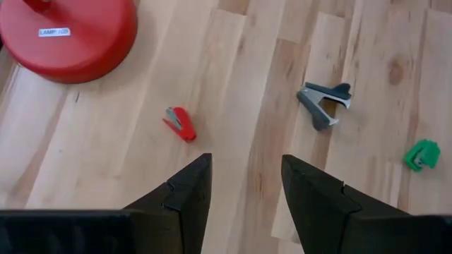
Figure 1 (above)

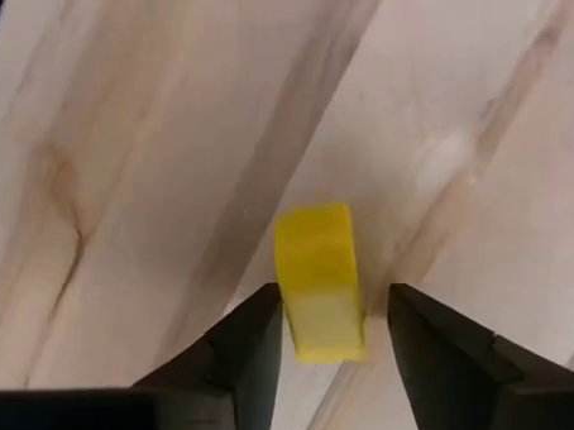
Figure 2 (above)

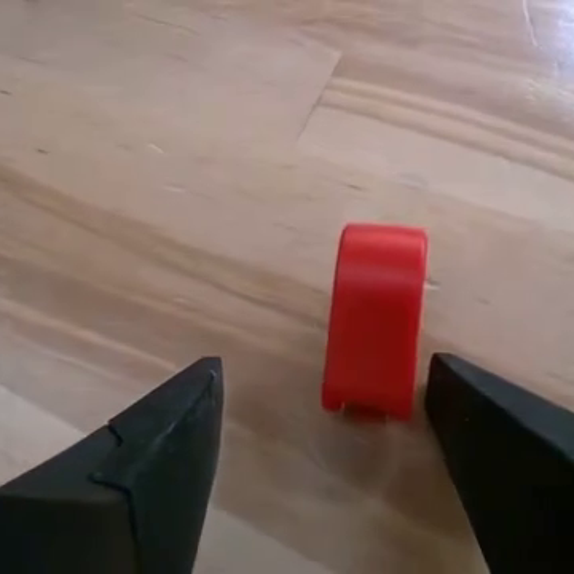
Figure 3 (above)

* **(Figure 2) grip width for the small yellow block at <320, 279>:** 18 millimeters
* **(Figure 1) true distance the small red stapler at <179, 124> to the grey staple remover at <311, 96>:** 151 millimeters
